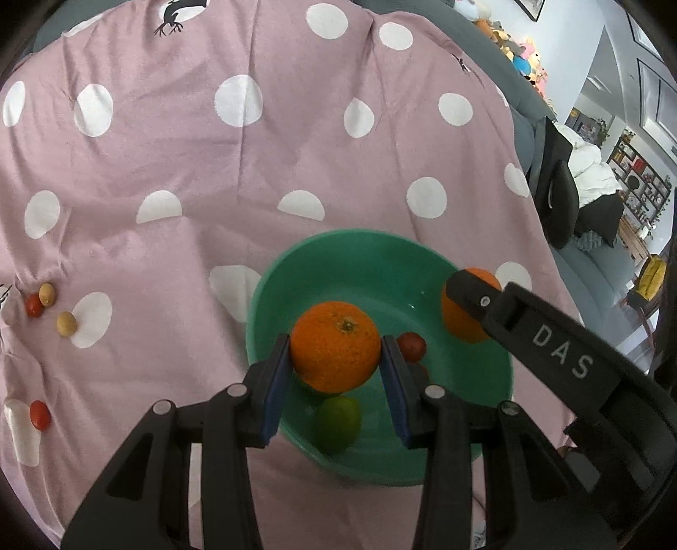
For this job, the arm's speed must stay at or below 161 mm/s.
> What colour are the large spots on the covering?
The large spots are white.
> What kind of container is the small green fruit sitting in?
In a bowl
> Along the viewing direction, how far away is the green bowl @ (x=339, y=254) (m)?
about 0.233m
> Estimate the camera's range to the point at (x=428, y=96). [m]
about 0.350m
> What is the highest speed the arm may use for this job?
The arm may move at up to 161 mm/s.
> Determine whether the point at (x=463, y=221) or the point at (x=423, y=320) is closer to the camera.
the point at (x=423, y=320)
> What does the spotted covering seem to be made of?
It seems to be made of fabric.
